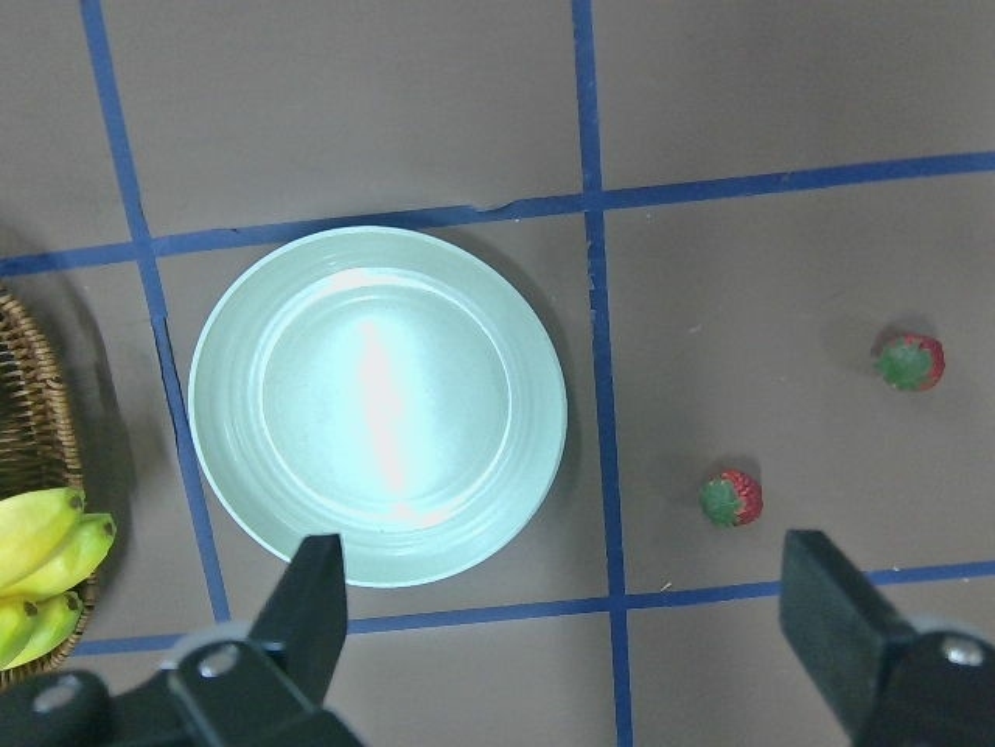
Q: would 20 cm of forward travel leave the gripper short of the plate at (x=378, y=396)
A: yes
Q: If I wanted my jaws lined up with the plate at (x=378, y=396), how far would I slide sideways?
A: left: 8.9 cm
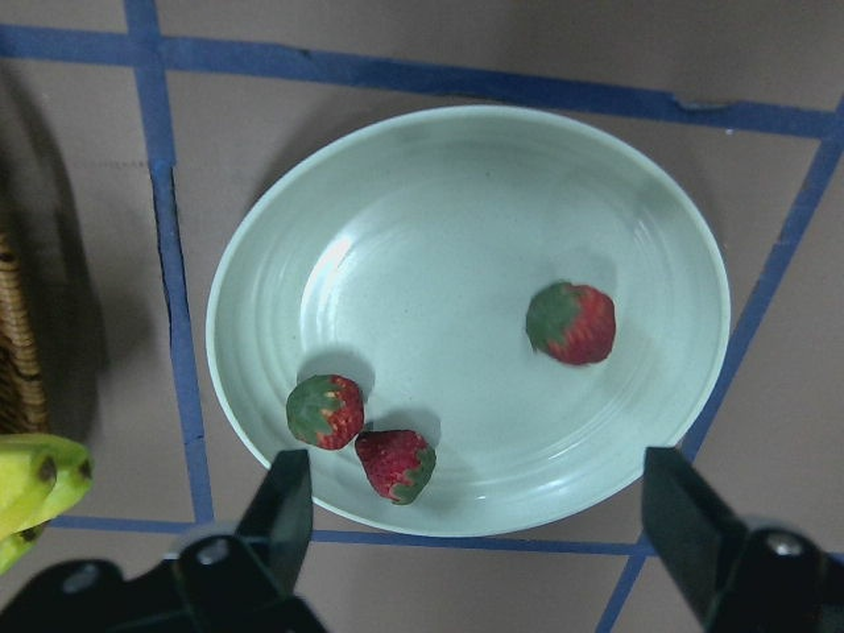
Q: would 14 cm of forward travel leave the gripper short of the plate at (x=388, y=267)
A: no
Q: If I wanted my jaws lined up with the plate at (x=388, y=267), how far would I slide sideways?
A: left: 3.0 cm
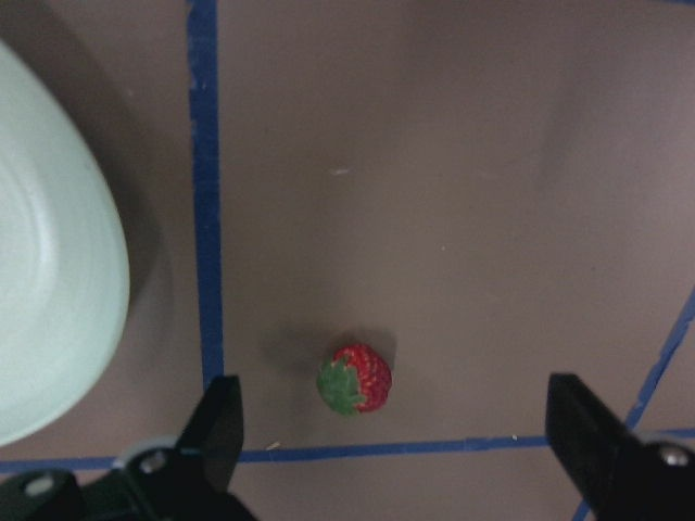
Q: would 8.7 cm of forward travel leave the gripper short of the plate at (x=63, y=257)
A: no
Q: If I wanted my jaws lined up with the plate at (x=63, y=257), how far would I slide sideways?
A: left: 12.2 cm
